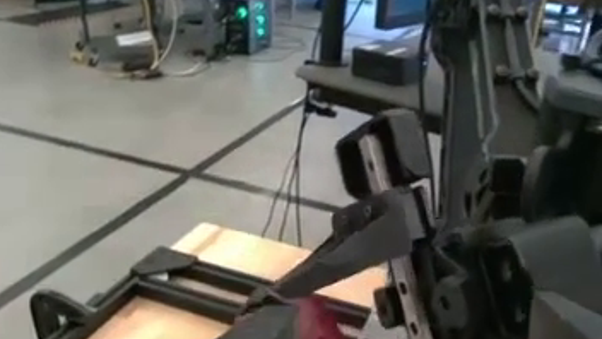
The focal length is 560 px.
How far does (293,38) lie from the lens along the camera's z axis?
219.58 inches

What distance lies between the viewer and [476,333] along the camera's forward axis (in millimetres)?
233

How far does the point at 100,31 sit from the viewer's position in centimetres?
495.6

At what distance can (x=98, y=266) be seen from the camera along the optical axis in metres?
2.170

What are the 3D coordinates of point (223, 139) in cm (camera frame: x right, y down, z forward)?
(-44.1, -16.8, 332.5)

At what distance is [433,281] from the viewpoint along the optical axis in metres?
0.248

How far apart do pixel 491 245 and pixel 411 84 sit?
2.658ft

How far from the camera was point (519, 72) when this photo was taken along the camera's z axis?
387mm

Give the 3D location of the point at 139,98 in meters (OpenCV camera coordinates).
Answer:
(-1.070, -0.468, 3.913)

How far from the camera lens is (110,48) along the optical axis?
4665 mm

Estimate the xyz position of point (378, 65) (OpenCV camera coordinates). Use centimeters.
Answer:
(14.5, -18.8, 102.2)

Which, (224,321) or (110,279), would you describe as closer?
(224,321)

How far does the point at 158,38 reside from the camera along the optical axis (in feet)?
15.757

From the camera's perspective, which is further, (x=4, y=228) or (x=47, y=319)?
(x=4, y=228)

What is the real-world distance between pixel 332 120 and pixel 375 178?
3373mm

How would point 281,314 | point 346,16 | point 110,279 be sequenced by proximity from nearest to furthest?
point 281,314 → point 346,16 → point 110,279

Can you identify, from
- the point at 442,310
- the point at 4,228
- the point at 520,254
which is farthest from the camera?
the point at 4,228

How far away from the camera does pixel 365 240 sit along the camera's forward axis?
23.6 cm

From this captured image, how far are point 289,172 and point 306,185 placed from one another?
169 mm

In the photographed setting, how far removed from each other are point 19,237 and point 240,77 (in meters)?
2.382

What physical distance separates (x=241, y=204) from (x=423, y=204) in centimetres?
240.9

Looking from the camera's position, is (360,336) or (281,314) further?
(360,336)

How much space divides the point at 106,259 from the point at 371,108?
1.565 m
